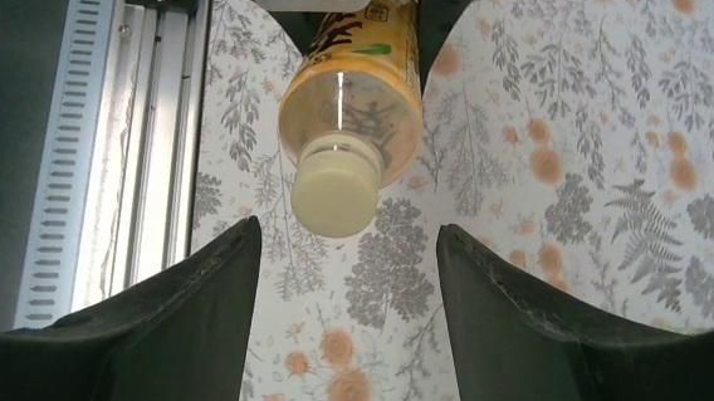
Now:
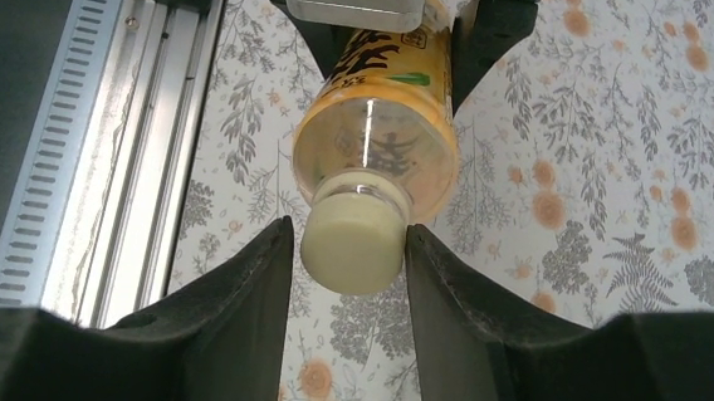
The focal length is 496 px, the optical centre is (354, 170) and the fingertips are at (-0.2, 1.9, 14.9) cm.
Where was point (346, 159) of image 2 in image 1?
[329, 127]
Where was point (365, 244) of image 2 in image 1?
[343, 188]
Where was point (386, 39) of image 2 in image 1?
[351, 17]
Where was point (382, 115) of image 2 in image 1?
[350, 84]
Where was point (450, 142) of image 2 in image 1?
[412, 101]
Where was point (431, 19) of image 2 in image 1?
out of view
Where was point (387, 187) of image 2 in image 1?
[358, 144]
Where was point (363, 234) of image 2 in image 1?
[339, 181]
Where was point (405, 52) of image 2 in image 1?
[368, 26]
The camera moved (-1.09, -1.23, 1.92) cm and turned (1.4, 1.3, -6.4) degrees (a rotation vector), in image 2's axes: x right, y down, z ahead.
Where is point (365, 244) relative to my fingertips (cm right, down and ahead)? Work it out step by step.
In image 1: (343, 188)
Lens distortion: small
Corrected for the turn = (343, 188) rotated by (-1.4, -1.3, 6.4) degrees = (329, 198)
Parallax in y = 198 − 244 = -46 px
Pixels from centre = 198 − 170 = 28 px
Depth = (focal length × move down − pixels from centre × move ahead) ÷ parallax = (496 × (-1.23) − 28 × 1.92) ÷ (-46) = (-610.08 − 53.76) ÷ (-46) = -663.84 ÷ (-46) = 14.4 cm
Right of the camera = (x − centre x) × depth ÷ focal length = (365 − 354) × 14.4 ÷ 496 = 0.3 cm
Down from the camera = (y − centre y) × depth ÷ focal length = (244 − 170) × 14.4 ÷ 496 = 2.1 cm
From the fingertips = (right, down, depth) − fingertips = (0.3, 2.1, 14.4) − (-0.2, 1.9, 14.9) = (0.5, 0.2, -0.5) cm
Between the fingers? yes
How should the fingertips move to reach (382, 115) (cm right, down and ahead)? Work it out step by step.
In image 1: (350, 84)
Lens distortion: small
Corrected for the turn = (350, 84) rotated by (-1.4, -1.3, 6.4) degrees = (348, 96)
Parallax in x = 348 − 382 = -34 px
Pixels from centre = 348 − 354 = -6 px
Depth = (focal length × move right − pixels from centre × move ahead) ÷ parallax = (496 × (-1.09) − (-6) × 1.92) ÷ (-34) = (-540.64 − (-11.52)) ÷ (-34) = -529.12 ÷ (-34) = 15.6 cm
Right of the camera = (x − centre x) × depth ÷ focal length = (382 − 354) × 15.6 ÷ 496 = 0.9 cm
Down from the camera = (y − centre y) × depth ÷ focal length = (115 − 170) × 15.6 ÷ 496 = -1.7 cm
From the fingertips = (right, down, depth) − fingertips = (0.9, -1.7, 15.6) − (-0.2, 1.9, 14.9) = (1.1, -3.6, 0.7) cm
Between the fingers? no
